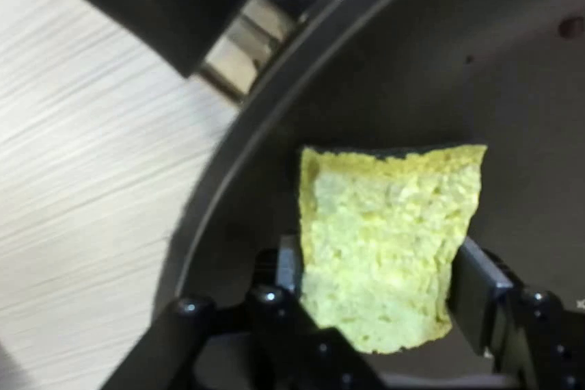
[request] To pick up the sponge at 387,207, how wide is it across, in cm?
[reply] 4.5 cm.
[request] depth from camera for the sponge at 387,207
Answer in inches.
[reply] 5.4 in.
